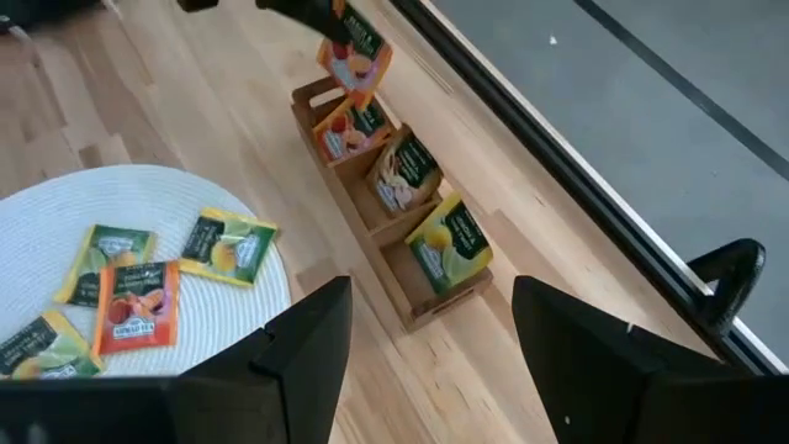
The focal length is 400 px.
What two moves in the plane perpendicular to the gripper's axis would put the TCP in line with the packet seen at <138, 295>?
left 246 millimeters, down 128 millimeters
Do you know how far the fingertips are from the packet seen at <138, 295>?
348 millimeters
